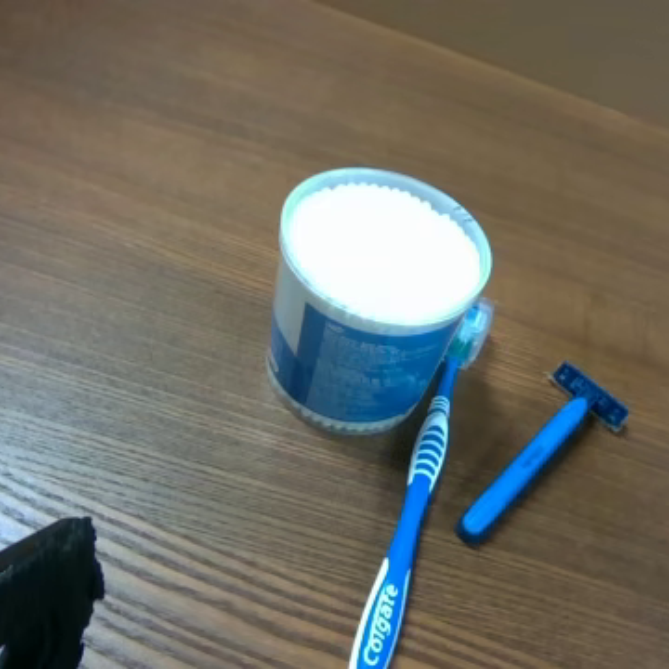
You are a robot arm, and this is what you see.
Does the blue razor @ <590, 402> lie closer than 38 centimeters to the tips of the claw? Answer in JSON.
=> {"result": true}
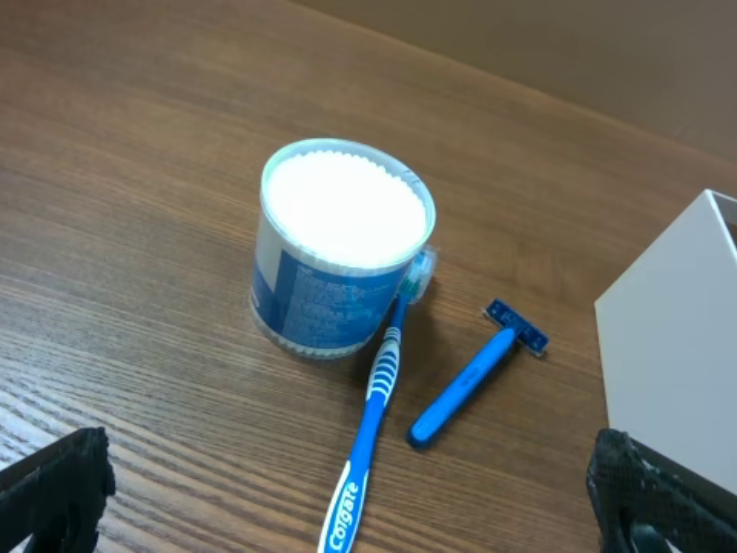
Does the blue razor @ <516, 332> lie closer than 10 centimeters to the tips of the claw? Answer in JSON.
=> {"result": false}
